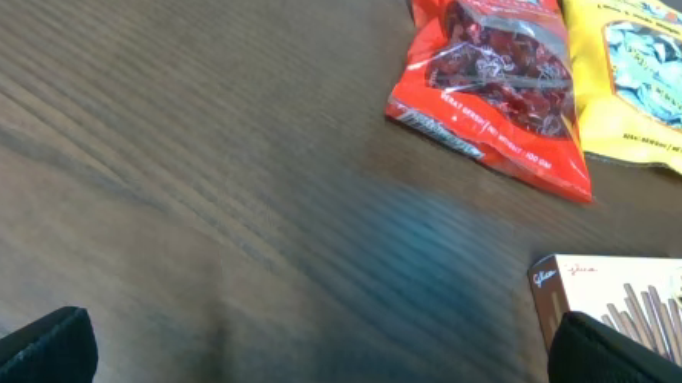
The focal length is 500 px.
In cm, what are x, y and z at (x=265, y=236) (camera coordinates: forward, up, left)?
(20.2, -1.8, 3.1)

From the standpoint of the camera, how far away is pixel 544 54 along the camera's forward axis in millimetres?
247

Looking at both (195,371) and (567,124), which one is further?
(567,124)

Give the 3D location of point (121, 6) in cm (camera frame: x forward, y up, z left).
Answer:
(23.4, 9.1, 10.8)

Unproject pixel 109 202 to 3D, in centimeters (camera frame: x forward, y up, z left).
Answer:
(19.0, -0.4, 9.0)

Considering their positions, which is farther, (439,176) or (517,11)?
(517,11)

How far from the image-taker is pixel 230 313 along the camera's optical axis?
18.5 cm

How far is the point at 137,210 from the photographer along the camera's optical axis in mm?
192

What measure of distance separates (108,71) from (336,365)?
15.9 cm

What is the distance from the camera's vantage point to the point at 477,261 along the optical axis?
22.4 cm

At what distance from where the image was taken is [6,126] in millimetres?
192

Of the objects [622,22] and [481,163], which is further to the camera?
[622,22]

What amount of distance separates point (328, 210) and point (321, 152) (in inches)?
1.15

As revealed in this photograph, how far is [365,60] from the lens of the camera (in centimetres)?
26.1

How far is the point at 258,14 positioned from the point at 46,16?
10.1 centimetres

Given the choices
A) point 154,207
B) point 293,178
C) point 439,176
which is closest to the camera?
point 154,207

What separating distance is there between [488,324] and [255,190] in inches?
4.38

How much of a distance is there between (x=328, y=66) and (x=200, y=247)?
0.378 feet

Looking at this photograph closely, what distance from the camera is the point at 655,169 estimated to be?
0.929ft

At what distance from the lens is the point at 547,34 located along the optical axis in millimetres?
258

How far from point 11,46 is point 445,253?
211mm

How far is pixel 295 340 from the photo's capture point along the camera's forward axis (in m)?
0.187

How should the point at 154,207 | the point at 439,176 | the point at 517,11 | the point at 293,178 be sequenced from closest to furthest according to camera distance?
the point at 154,207 < the point at 293,178 < the point at 439,176 < the point at 517,11
